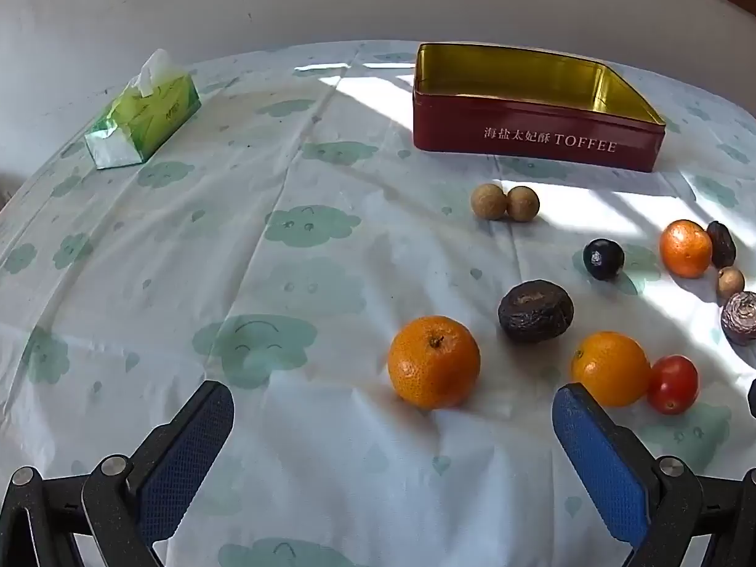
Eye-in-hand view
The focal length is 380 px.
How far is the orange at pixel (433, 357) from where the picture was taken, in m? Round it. 0.15
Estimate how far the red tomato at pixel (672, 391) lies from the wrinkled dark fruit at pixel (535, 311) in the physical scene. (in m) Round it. 0.08
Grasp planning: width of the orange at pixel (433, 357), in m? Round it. 0.04
